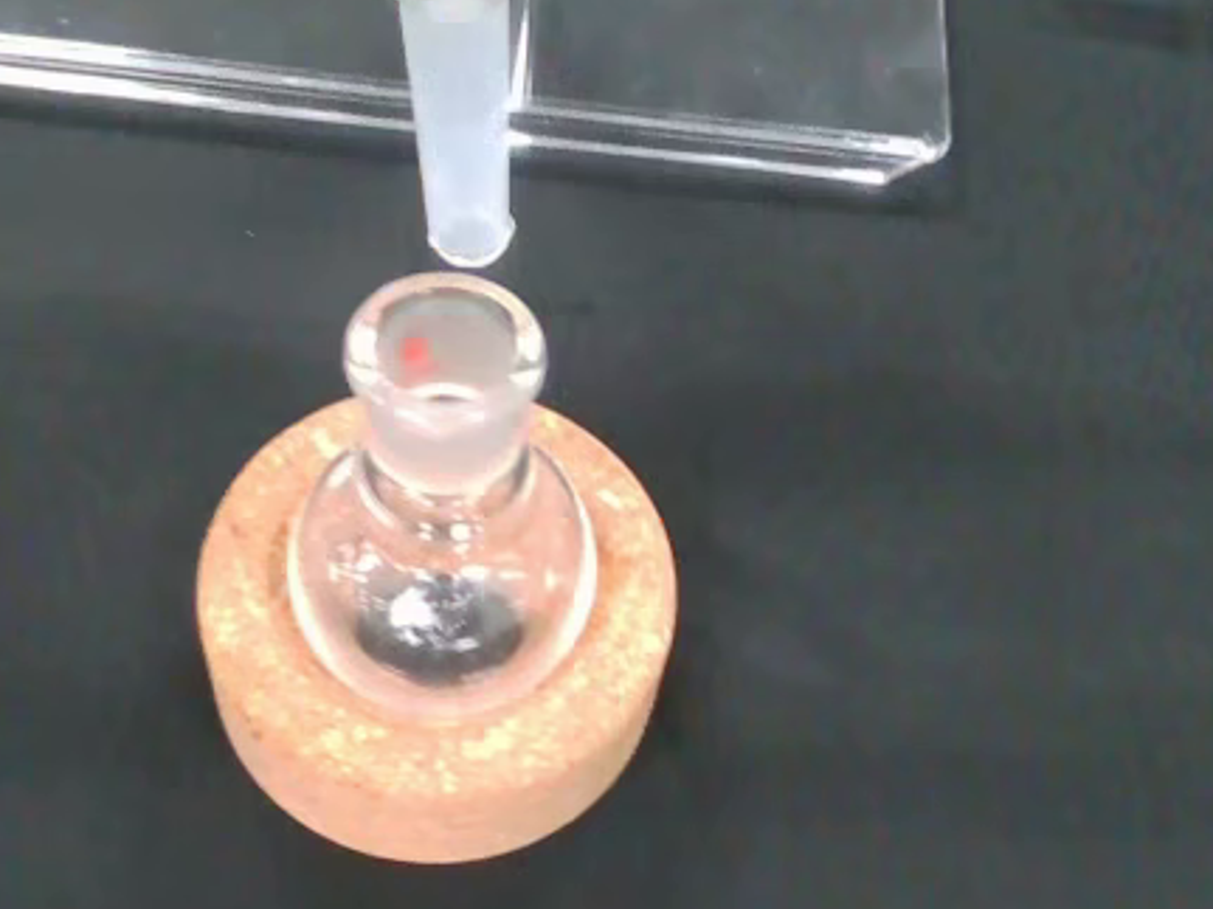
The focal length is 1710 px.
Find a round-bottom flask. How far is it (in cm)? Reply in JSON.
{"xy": [440, 555], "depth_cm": 25.6}
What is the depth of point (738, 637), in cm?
31.3
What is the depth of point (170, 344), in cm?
33.2
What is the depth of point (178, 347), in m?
0.332
